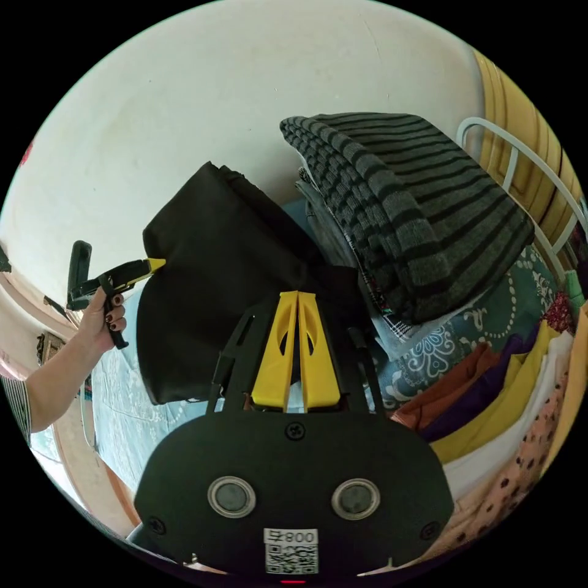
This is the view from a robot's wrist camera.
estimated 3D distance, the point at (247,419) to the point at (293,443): 1.7 centimeters
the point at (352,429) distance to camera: 4.5 centimeters
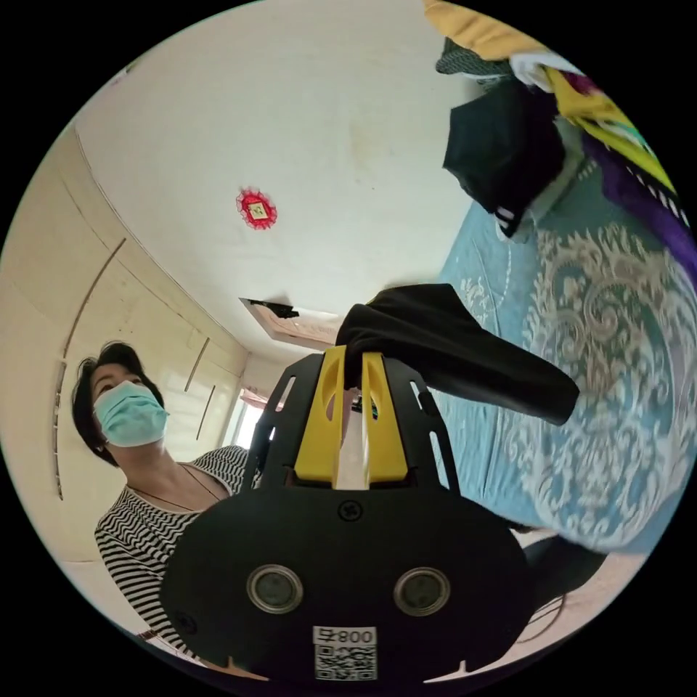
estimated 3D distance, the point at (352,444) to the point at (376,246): 388.2 centimeters
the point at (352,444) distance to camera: 411.3 centimeters
